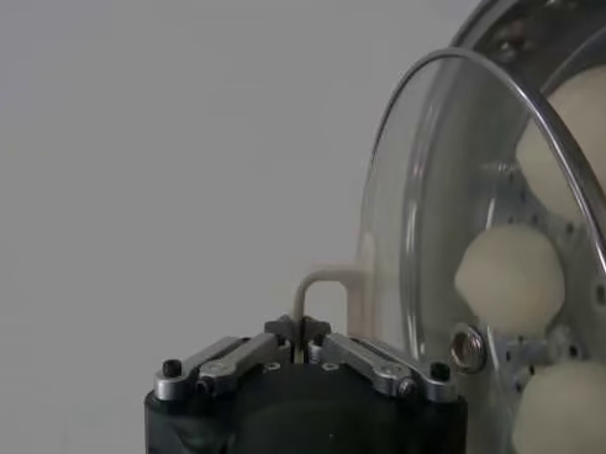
**Question:** How far away does the point at 311,131 sit from the point where this was shot (metres)?
**Answer:** 0.564 meters.

**Question:** Would the point at 525,246 be more than 0.6 meters from the camera in this shot? Answer yes or no.
**Answer:** No.

**Question:** What's the camera's distance to the point at 70,101 (metres)?
**Answer:** 0.527 meters.

**Question:** Compute the depth of the point at 135,410 in camera coordinates. Report lengths in metres.
**Answer:** 0.527 meters.

**Question:** Could you work out the distance between the point at 198,264 and the point at 15,254 (metres)?
**Answer:** 0.246 meters.

